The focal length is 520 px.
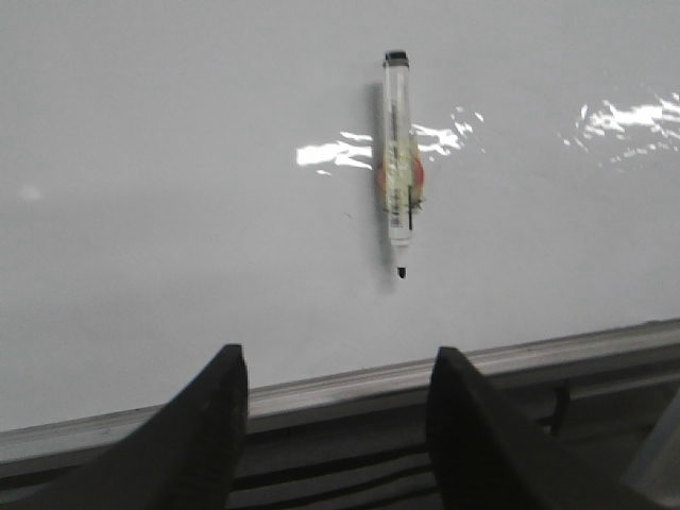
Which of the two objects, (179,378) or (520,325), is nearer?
(179,378)

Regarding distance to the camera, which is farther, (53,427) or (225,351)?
(53,427)

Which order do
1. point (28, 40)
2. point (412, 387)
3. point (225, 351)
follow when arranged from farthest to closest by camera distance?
1. point (412, 387)
2. point (28, 40)
3. point (225, 351)

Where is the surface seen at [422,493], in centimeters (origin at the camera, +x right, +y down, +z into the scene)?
(7.8, 24.7, 50.3)

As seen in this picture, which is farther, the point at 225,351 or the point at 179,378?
the point at 179,378

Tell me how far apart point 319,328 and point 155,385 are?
0.347 ft

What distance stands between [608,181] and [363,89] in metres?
0.175

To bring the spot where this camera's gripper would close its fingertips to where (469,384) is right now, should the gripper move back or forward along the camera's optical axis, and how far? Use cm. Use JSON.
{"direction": "back", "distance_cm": 2.1}

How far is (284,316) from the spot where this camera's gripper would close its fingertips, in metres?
0.220

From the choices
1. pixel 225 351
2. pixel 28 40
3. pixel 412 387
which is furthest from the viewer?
pixel 412 387

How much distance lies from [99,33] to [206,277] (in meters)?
0.153

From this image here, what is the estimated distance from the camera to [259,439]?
1.371 feet

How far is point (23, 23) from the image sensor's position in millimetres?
297

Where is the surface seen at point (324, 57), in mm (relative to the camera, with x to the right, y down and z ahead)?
(-10, -107, 320)

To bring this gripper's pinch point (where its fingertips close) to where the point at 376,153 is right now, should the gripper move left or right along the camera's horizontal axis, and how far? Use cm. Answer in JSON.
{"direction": "right", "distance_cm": 2.3}

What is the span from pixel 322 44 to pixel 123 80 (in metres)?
0.118

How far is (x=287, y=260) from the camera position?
0.329 m

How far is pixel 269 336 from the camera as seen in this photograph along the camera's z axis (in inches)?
13.07

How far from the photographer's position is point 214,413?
0.279 ft

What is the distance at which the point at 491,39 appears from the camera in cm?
33.3

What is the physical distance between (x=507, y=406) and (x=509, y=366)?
0.285 meters

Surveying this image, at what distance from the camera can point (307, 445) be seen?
1.414 ft

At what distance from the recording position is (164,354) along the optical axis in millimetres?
324

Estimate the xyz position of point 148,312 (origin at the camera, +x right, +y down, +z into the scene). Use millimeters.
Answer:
(-117, 48, 320)

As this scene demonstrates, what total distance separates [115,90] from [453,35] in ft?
0.678

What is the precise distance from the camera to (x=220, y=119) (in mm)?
315

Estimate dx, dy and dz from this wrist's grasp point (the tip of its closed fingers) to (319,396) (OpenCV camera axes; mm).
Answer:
(-13, 72, 223)
